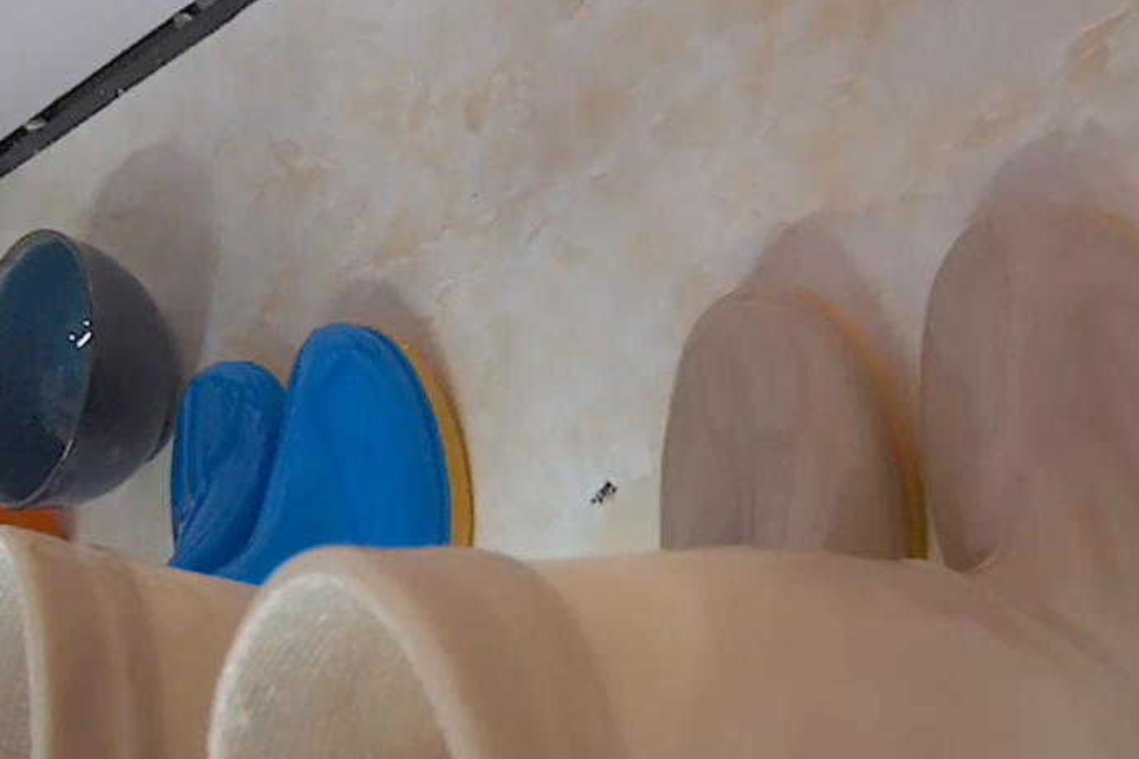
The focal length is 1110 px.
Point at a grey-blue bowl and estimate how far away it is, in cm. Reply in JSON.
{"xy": [103, 385], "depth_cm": 56.0}
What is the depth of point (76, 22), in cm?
68.9
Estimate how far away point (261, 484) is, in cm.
49.4
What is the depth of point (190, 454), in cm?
52.8
